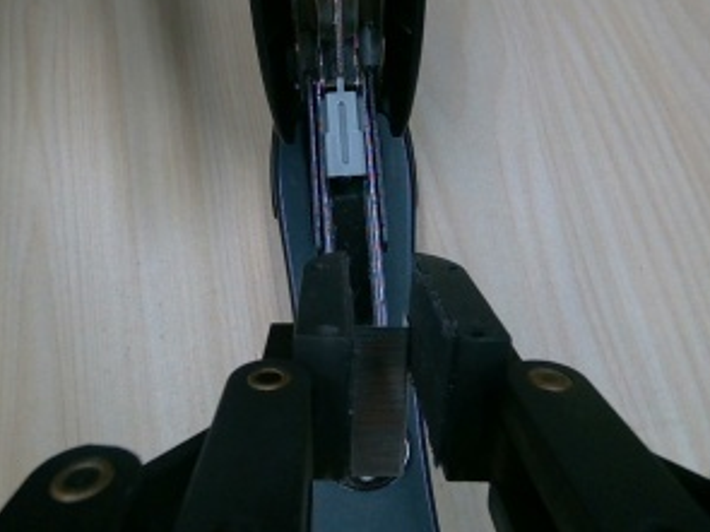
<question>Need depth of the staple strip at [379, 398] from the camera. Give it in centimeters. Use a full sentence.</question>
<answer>In this image, the depth of the staple strip at [379, 398] is roughly 10.2 cm.</answer>
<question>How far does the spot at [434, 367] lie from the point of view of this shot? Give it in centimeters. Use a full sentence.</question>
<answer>The camera is separated from the spot at [434, 367] by 8.4 cm.</answer>
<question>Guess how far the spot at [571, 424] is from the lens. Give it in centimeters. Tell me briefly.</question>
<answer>The spot at [571, 424] sits 6.3 cm from the camera.</answer>
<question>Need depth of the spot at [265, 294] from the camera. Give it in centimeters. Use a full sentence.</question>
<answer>From the viewpoint of this photo, the spot at [265, 294] is 19.4 cm away.</answer>
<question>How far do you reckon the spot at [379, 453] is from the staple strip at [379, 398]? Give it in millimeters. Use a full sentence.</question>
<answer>Measured in 3D, the distance from the spot at [379, 453] to the staple strip at [379, 398] is 11 mm.</answer>
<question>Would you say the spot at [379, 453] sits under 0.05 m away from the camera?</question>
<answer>nope</answer>
